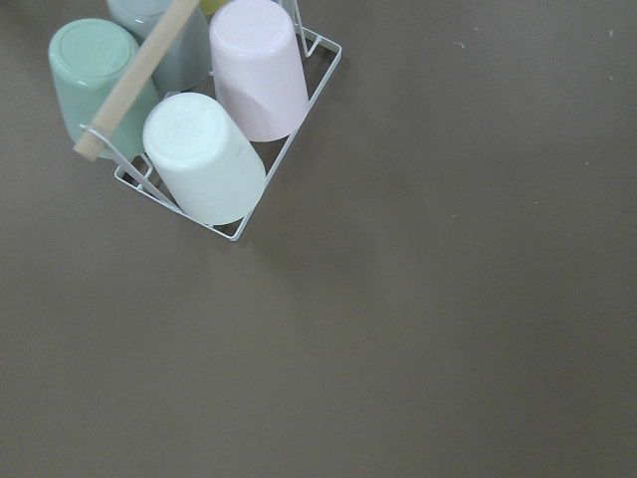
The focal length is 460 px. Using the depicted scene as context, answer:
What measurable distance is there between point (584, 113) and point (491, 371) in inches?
11.03

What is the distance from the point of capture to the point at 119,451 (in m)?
0.41

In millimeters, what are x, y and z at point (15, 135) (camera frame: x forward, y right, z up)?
(459, -302, 105)

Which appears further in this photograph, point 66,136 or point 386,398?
point 66,136

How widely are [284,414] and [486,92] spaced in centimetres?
37.4

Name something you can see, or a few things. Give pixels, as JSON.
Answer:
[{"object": "cup rack", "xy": [152, 111]}]

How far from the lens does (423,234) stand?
1.463 feet

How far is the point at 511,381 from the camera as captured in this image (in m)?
0.42

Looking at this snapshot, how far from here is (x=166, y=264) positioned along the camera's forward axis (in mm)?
437

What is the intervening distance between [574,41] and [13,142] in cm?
58.7

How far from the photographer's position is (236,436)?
1.340ft

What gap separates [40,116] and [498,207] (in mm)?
464

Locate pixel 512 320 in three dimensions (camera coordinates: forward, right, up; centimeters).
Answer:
(43.1, 18.0, -7.3)

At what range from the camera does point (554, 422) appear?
413 millimetres

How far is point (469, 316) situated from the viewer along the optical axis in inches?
16.97

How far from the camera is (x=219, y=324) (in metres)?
0.43

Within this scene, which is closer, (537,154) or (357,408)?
(357,408)

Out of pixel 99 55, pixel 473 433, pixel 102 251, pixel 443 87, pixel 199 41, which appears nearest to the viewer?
pixel 99 55
